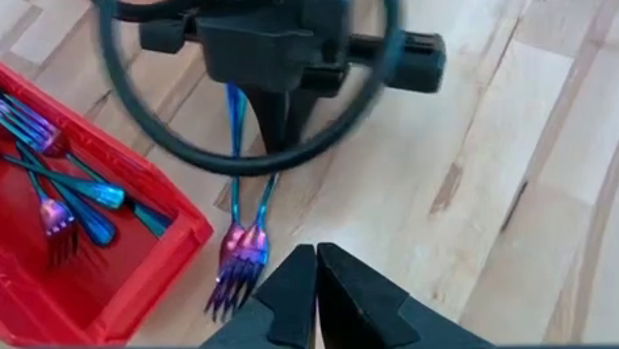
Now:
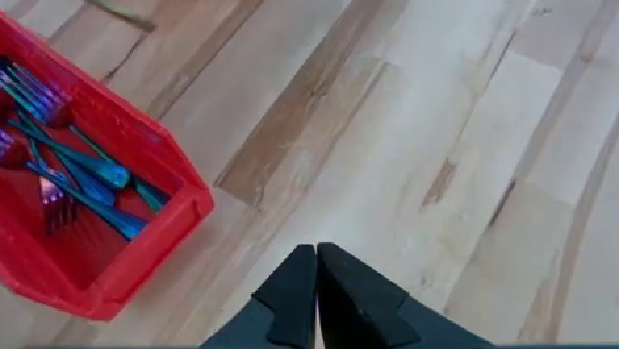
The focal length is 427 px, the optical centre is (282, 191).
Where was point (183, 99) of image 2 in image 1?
[177, 118]
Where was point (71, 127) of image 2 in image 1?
[68, 155]
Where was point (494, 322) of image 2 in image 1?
[512, 334]
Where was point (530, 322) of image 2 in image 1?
[550, 333]
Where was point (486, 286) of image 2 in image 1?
[502, 296]
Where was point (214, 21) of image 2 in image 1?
hidden
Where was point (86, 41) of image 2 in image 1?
[76, 65]
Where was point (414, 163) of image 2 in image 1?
[419, 170]
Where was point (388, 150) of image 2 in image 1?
[390, 158]
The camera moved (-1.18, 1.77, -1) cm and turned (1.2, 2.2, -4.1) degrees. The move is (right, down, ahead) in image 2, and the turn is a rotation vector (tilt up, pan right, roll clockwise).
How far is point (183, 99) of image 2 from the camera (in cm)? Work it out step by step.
Match in image 1: (177, 118)
Lens distortion: small
Without the rotation = (177, 118) rotated by (-1.2, -2.2, 4.1) degrees = (165, 119)
Disparity in y = 119 - 99 = 20 px
Pixels from centre = 119 - 191 = -72 px
Depth = (focal length * move down - pixels from centre * move ahead) / disparity = (427 * 1.77 - (-72) * (-1)) / 20 = (755.79 - 72) / 20 = 683.79 / 20 = 34.2 cm
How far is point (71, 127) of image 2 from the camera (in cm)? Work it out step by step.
Match in image 1: (68, 155)
Lens distortion: small
Without the rotation = (68, 155) rotated by (-1.2, -2.2, 4.1) degrees = (50, 147)
Disparity in x = 50 - 71 = -21 px
Pixels from centre = 50 - 282 = -232 px
Depth = (focal length * move right - pixels from centre * move ahead) / disparity = (427 * (-1.18) - (-232) * (-1)) / (-21) = (-503.86 - 232) / (-21) = -735.86 / (-21) = 35.0 cm
